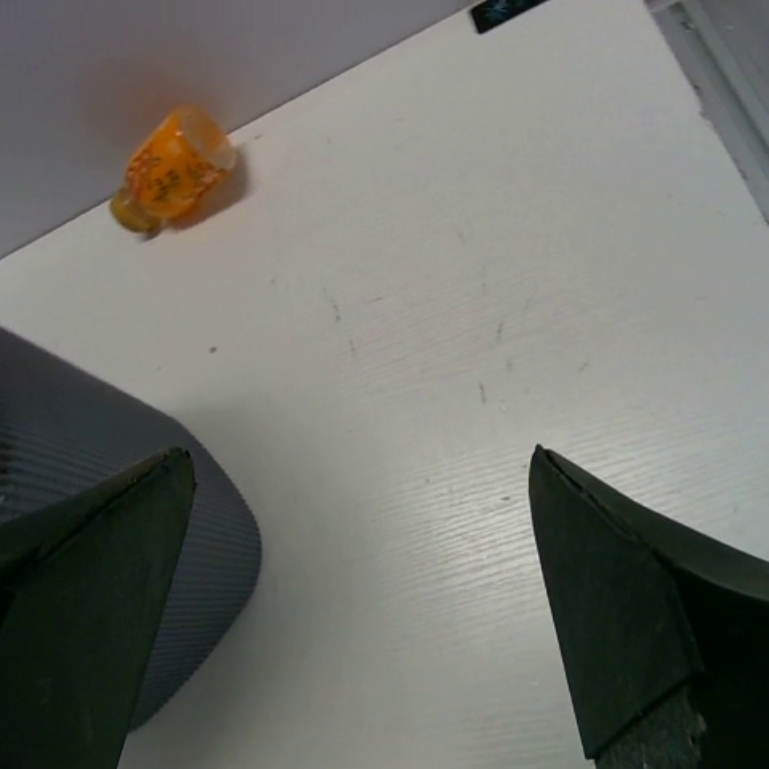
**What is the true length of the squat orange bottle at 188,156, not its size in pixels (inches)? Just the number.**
4.8

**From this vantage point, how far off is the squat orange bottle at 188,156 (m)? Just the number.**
0.499

